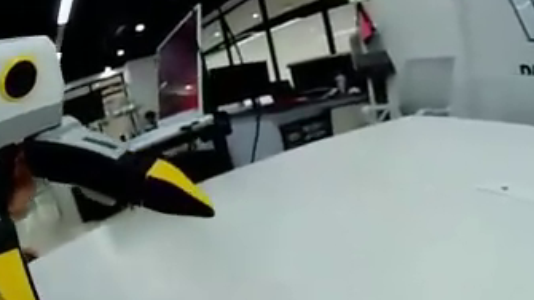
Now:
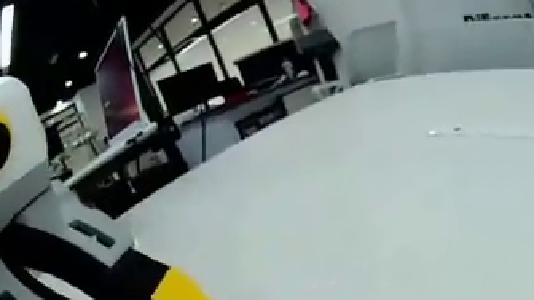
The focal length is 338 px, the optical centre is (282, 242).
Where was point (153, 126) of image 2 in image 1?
[209, 118]
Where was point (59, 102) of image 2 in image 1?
[107, 69]
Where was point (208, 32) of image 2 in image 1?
[267, 30]
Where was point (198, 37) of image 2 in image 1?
[256, 32]
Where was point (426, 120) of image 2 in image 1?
[474, 170]
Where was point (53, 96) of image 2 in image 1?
[102, 62]
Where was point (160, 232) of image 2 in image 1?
[203, 222]
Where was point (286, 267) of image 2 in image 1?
[333, 291]
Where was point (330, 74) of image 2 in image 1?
[381, 96]
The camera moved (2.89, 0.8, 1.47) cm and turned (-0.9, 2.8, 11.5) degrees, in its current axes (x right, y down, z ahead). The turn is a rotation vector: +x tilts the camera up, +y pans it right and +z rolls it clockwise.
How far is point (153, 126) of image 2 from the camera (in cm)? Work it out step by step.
Same point in image 1: (209, 118)
Lens distortion: too large to triangulate
Depth ≈ 59.4 cm
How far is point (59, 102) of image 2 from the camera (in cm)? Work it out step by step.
Same point in image 1: (107, 69)
Lens distortion: too large to triangulate
Depth ≈ 390.2 cm
